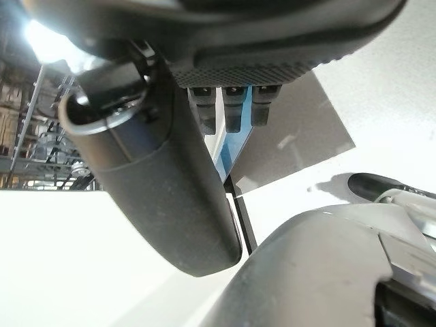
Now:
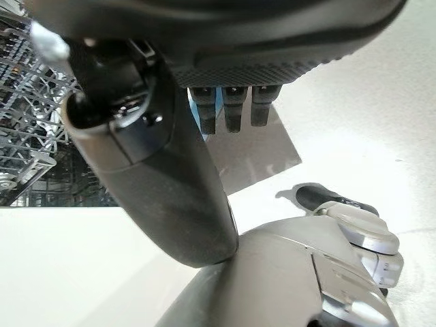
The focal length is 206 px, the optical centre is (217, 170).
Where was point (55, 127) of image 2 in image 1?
hidden
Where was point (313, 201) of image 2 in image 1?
[368, 189]
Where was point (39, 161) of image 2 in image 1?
hidden
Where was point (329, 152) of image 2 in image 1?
[388, 135]
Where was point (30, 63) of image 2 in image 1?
hidden
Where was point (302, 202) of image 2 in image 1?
[354, 190]
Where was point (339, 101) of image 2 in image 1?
[401, 75]
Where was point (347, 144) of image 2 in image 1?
[411, 124]
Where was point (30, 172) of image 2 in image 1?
hidden
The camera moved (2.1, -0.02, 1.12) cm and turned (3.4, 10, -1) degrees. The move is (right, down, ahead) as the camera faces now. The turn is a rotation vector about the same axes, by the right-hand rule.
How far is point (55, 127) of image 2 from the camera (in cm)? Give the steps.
Match in image 1: hidden, so can't triangulate
Depth by eye ~ 45.8 cm
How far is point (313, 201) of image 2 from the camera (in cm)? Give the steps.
Match in image 1: (368, 189)
Lens distortion: small
Without the rotation = (368, 189) rotated by (-3.4, -10, 1) degrees = (319, 201)
Parallax in x = 319 - 313 = 6 px, too small to triangulate
Depth by eye ~ 48.1 cm
